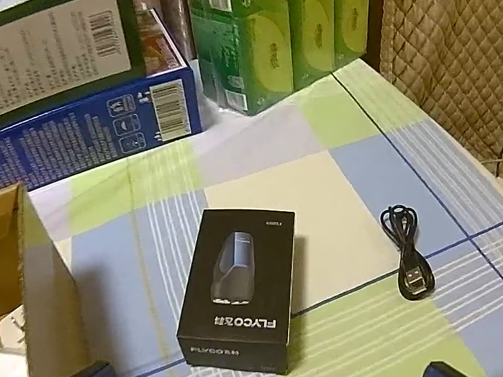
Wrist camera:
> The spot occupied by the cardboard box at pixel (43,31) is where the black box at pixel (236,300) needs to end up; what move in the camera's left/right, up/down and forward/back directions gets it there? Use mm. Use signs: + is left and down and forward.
191, -244, 31
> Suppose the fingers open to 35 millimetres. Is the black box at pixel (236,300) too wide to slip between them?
yes
